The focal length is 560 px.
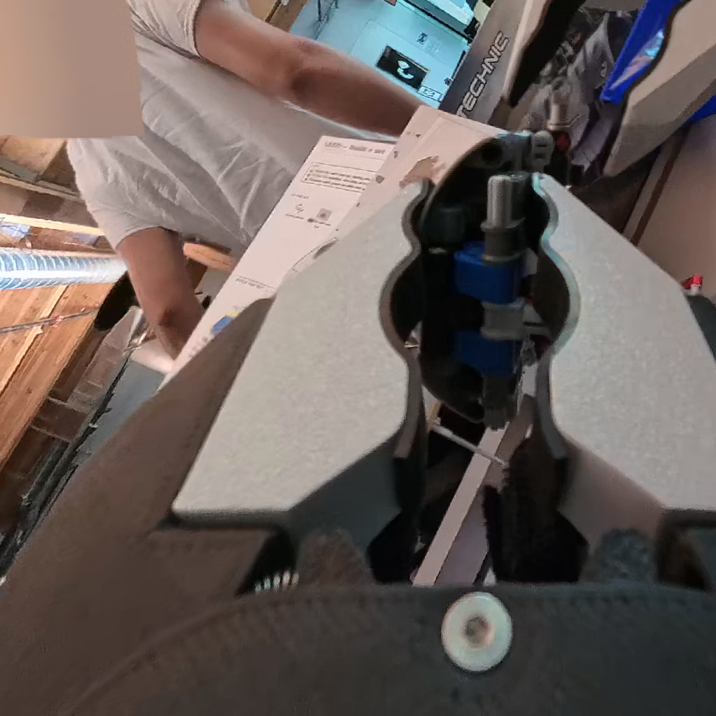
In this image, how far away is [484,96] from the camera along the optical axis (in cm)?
58.8

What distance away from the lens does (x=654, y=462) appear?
0.065 m

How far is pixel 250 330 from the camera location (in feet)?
0.306

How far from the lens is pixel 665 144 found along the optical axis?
0.587 m

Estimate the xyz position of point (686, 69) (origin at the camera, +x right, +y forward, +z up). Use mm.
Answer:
(89, 128, 79)

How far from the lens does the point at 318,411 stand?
8.0cm

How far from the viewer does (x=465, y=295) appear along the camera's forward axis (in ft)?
0.388

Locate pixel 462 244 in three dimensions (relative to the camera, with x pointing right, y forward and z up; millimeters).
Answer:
(23, 116, 25)

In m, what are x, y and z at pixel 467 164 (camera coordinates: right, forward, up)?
(0.023, 0.114, 0.042)

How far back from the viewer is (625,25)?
22.46 inches

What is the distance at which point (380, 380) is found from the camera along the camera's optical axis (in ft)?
0.269

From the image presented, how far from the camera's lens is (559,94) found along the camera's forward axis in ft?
1.917
